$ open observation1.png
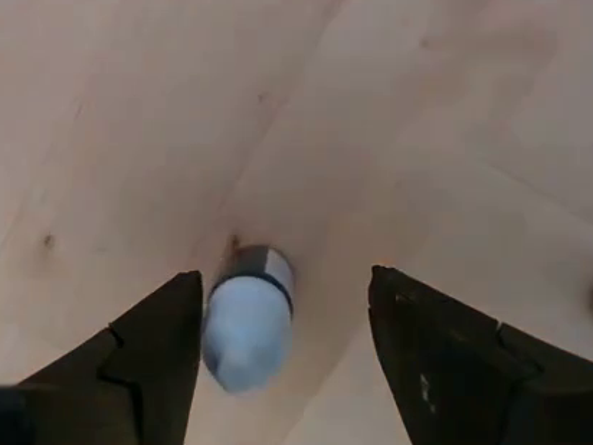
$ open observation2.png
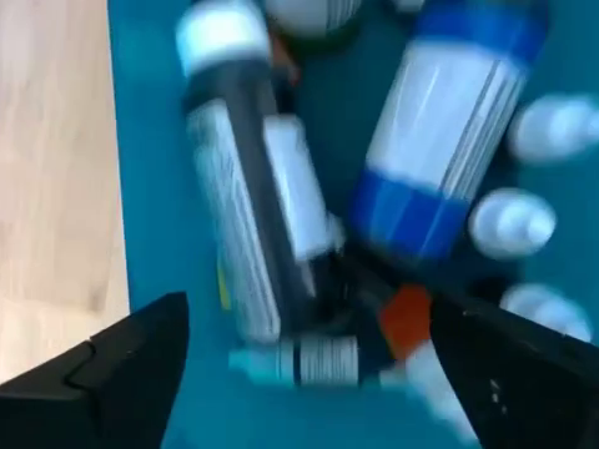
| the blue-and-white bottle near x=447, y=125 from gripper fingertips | 5.9 cm |
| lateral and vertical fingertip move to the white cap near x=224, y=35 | left by 2.3 cm and up by 6.7 cm |
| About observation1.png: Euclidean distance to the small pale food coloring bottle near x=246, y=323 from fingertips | 2.4 cm |
